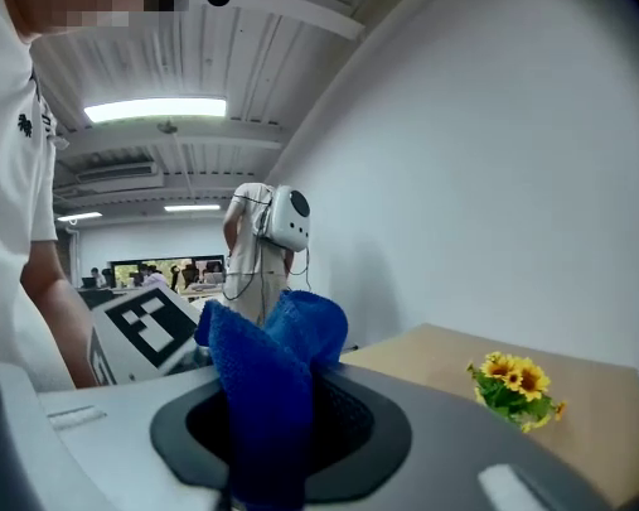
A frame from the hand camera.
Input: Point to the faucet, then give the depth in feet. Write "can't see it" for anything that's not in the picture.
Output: can't see it
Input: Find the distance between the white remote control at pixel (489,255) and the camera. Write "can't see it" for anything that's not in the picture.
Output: can't see it
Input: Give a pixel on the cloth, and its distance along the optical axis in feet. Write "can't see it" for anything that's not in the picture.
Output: (271,376), 0.2 ft
